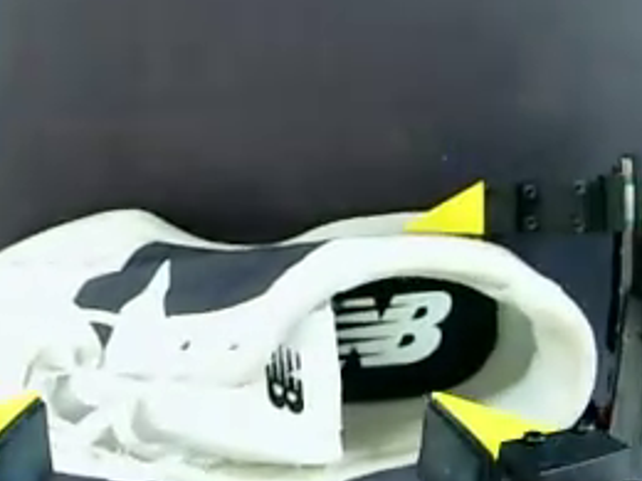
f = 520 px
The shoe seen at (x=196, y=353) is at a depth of 15.4 centimetres.
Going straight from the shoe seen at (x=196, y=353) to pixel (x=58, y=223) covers 12.7 centimetres.
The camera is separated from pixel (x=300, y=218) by 24.3 centimetres.
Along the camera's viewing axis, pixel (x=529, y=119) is 24.9 centimetres out.
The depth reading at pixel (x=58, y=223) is 23.3 centimetres.
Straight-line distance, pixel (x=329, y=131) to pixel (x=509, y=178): 9.4 centimetres.
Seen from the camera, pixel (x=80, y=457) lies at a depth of 16.0 centimetres.
